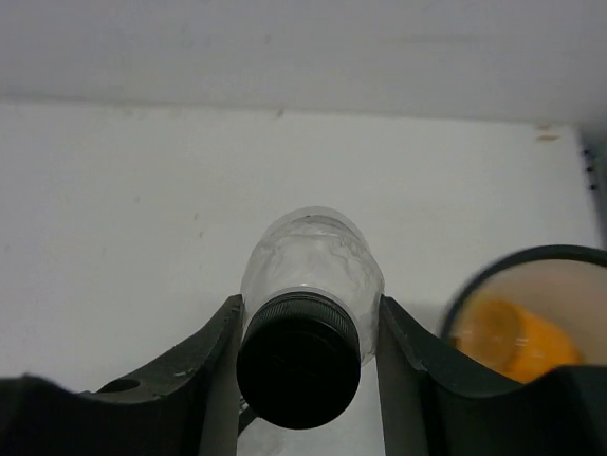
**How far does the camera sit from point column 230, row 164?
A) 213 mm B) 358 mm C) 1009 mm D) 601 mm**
D

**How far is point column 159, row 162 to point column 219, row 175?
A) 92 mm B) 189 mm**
A

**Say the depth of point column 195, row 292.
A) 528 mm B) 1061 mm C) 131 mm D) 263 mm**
A

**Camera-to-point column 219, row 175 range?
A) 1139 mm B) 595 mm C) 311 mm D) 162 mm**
B

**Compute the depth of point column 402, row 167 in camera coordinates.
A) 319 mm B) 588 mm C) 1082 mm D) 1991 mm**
B

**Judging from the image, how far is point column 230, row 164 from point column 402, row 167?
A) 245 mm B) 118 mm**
A

